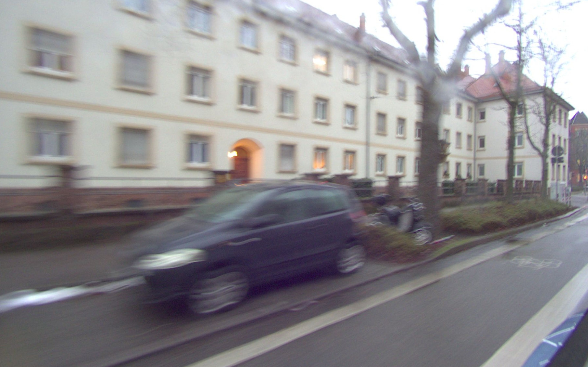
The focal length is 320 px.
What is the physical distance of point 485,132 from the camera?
115ft

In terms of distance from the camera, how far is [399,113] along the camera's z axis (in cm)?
2553

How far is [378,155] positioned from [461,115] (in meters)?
14.5

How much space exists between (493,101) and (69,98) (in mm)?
37600

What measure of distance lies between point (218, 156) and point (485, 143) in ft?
110

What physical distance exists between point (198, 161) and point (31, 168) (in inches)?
240

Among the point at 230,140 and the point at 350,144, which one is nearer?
the point at 230,140

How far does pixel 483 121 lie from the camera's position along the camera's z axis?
1379 inches

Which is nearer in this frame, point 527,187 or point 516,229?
point 516,229

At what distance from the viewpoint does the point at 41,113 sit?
1118cm

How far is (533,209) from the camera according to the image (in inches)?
488

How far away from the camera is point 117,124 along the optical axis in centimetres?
1272

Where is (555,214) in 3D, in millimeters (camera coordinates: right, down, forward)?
(11506, 1301, 14239)

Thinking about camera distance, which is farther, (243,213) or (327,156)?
(327,156)

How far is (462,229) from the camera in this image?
9.61 m

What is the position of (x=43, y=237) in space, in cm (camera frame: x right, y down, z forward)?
(-502, 103, 648)

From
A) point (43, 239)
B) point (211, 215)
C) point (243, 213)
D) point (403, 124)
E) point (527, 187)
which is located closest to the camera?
point (243, 213)

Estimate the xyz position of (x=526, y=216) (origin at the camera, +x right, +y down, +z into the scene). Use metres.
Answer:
(8.30, 1.12, 11.52)

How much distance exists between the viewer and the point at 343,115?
69.7ft

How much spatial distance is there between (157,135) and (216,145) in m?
2.73

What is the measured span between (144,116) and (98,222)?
7.41 m

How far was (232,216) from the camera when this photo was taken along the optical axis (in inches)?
174

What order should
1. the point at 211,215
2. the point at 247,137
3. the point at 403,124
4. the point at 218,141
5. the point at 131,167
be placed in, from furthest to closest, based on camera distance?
the point at 403,124 → the point at 247,137 → the point at 218,141 → the point at 131,167 → the point at 211,215
